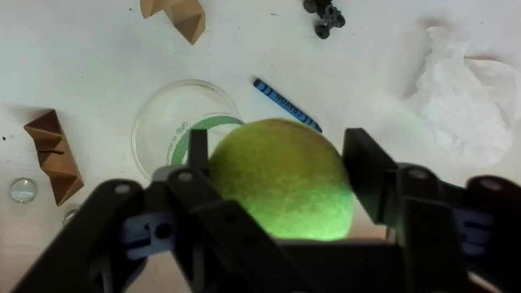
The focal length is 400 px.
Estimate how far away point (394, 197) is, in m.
0.118
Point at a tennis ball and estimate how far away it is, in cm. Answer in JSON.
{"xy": [276, 163], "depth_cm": 14.2}
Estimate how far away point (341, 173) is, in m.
0.149
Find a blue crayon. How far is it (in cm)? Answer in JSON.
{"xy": [259, 84], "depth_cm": 33.6}
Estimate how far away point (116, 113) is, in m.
0.304
